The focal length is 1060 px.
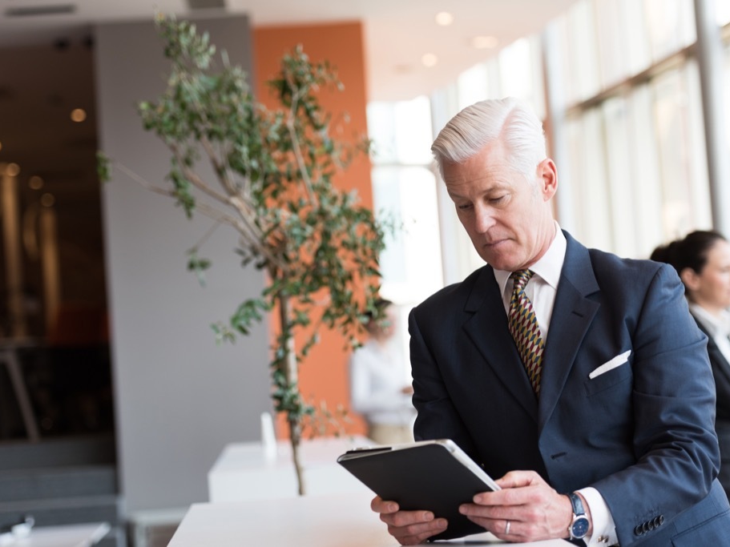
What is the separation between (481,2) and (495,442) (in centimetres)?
639

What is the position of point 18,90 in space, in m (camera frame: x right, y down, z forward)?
(-3.43, -1.81, 10.53)

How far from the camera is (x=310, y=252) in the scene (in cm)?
445

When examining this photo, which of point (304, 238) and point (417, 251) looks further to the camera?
point (417, 251)

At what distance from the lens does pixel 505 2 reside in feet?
26.2

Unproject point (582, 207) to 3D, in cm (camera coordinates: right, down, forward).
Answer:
(201, -61, 985)

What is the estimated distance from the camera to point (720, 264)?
3802 mm

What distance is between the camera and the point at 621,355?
6.19 ft

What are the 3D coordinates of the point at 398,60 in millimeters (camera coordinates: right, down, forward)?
(315, -1993, 9936)

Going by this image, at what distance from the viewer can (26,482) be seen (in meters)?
7.63

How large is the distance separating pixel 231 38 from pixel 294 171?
10.8ft

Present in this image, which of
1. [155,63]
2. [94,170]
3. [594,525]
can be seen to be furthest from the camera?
[94,170]

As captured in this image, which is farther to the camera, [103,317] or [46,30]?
[103,317]

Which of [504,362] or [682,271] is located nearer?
[504,362]

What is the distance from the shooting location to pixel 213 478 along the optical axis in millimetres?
4597

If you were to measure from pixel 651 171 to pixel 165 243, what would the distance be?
3904 mm

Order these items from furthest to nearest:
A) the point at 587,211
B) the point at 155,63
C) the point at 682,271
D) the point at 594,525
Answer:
the point at 587,211, the point at 155,63, the point at 682,271, the point at 594,525

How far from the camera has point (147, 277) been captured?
736 centimetres

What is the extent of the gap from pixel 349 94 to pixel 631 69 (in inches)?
92.2

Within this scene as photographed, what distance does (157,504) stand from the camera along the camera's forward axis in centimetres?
734

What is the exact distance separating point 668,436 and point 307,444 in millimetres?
4013

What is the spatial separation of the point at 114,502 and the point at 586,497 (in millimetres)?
6042

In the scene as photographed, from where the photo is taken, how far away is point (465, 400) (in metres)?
2.05
